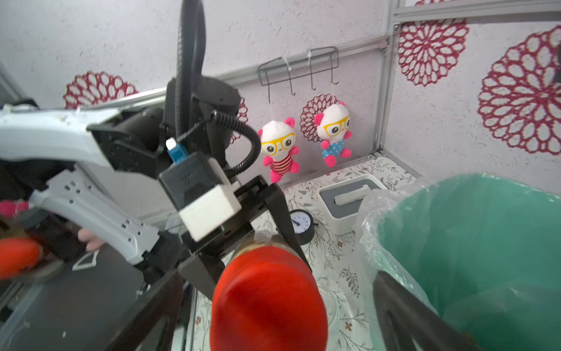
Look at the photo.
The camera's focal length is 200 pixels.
**Question:** what depth is point x=136, y=16 at
Answer in m. Digits only.
**Answer:** 0.464

**Question:** Determine whether point x=66, y=66 or point x=413, y=261 is closer to the camera.
**Answer:** point x=413, y=261

**Question:** camera to point x=170, y=286 distance pls
Answer in m. Digits only.
**Answer:** 0.086

